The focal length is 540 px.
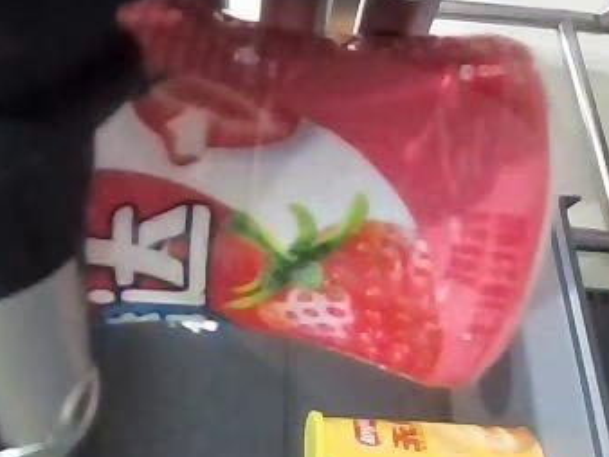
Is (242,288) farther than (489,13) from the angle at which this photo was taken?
No

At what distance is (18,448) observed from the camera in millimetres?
75

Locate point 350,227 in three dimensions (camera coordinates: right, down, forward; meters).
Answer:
(0.008, 0.000, 0.096)

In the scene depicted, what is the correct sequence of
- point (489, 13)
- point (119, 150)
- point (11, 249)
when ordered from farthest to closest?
point (489, 13)
point (119, 150)
point (11, 249)

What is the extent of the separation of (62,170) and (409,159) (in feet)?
0.178

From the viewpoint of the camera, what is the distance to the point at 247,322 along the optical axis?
0.101m

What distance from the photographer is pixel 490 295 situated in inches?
3.96

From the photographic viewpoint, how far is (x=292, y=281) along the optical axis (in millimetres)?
98

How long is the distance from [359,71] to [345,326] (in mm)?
45

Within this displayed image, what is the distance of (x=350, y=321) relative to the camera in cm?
10.2

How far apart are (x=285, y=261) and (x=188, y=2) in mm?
50

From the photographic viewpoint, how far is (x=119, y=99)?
0.062 m

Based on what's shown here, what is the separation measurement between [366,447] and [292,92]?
1.726 ft

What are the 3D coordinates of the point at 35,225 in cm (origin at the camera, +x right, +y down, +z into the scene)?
(-3.1, 0.0, 5.9)

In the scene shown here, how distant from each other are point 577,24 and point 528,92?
0.981 meters

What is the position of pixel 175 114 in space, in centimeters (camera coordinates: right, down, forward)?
(-2.1, -1.9, 8.5)

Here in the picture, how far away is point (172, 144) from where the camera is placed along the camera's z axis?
8.7cm

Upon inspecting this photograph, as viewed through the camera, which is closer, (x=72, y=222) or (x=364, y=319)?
(x=72, y=222)

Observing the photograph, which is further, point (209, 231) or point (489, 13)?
point (489, 13)

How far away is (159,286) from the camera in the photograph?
0.094m

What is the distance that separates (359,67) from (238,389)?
62.3 centimetres

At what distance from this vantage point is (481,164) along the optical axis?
93mm

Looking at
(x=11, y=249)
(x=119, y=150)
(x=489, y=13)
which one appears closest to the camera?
(x=11, y=249)
